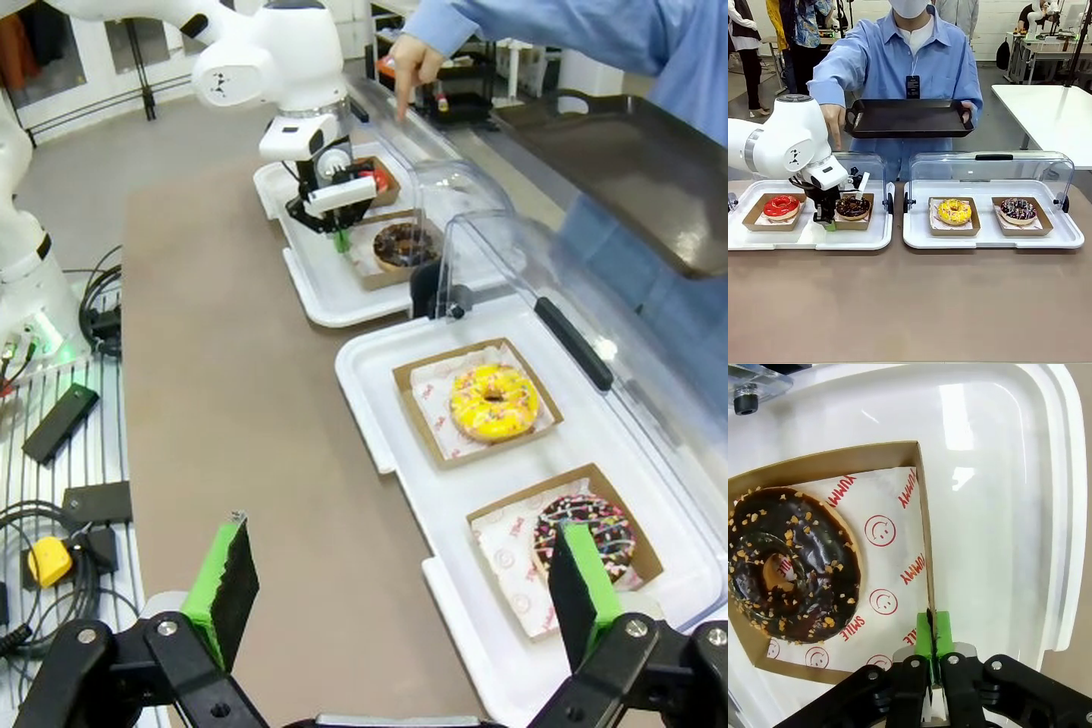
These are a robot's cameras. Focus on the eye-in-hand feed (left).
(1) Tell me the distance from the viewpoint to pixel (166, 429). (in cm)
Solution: 59.7 centimetres.
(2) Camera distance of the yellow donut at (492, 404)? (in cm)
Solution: About 54.8 centimetres from the camera.
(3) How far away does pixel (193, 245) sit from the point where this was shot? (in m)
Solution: I'd say 0.841 metres.
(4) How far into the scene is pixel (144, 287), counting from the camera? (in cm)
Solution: Roughly 77.8 centimetres.
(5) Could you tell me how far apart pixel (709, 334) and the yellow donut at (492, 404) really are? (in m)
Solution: I get 0.282 metres.
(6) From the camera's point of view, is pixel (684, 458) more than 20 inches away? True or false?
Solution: False
